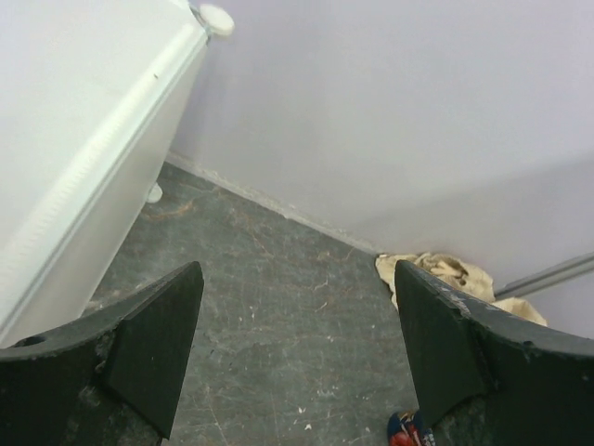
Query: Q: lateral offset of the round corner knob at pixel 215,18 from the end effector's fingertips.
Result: 7.9 cm to the left.
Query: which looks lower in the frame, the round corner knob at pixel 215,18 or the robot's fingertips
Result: The robot's fingertips.
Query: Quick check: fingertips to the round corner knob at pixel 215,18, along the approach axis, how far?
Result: 29.1 cm.
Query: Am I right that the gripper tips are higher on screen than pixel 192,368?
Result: Yes.
